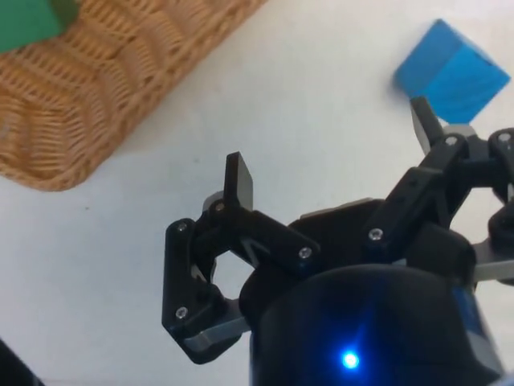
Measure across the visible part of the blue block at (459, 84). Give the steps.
True size ≈ 6.7 cm
Opposite edges: (414, 48), (484, 105)
Size in pixels = √((484 − 414)² + (105 − 48)²) = 90 px
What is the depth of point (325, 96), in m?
0.392
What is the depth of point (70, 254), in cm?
48.4
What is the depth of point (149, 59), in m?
0.322
